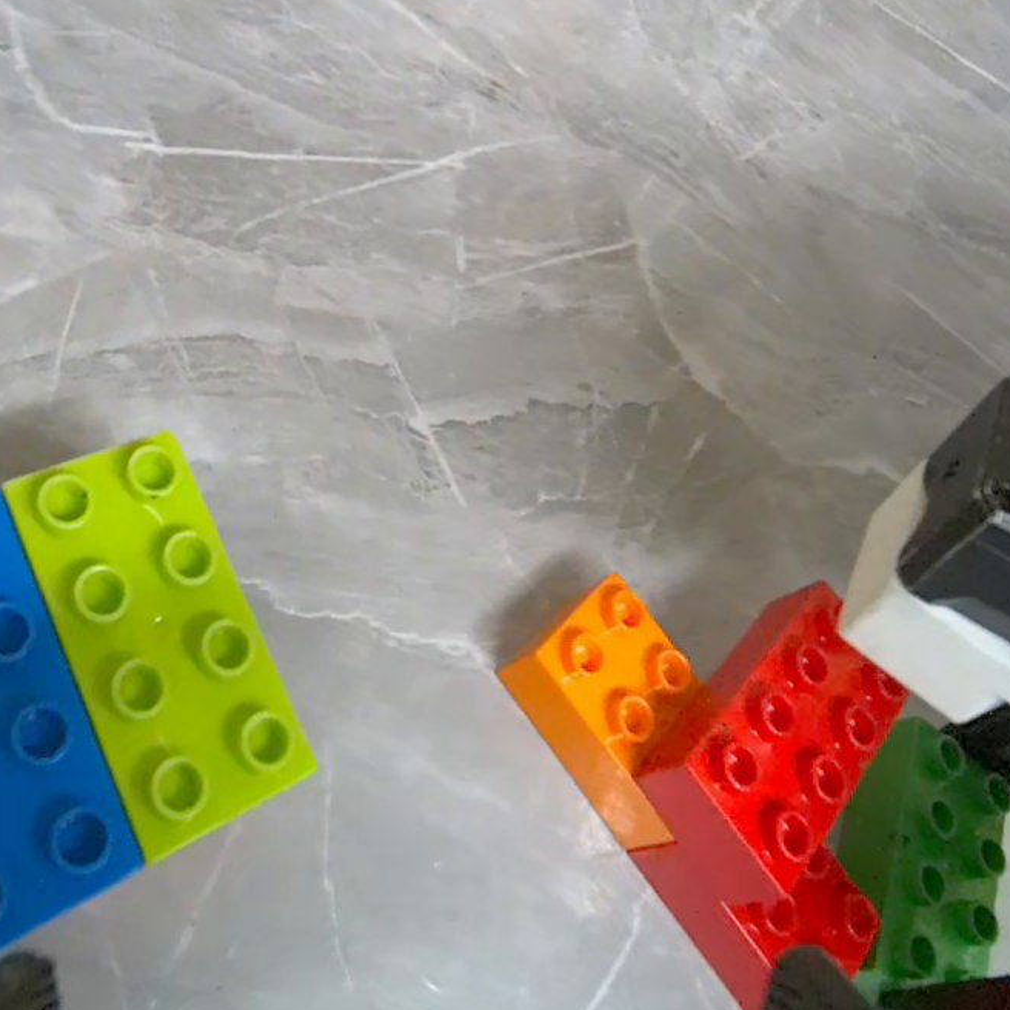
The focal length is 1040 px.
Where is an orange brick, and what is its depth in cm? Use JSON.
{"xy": [605, 679], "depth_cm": 23.2}
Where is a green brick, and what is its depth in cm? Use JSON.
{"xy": [194, 724], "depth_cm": 17.2}
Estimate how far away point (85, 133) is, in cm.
25.5
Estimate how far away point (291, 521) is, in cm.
23.7
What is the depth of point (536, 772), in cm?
23.8
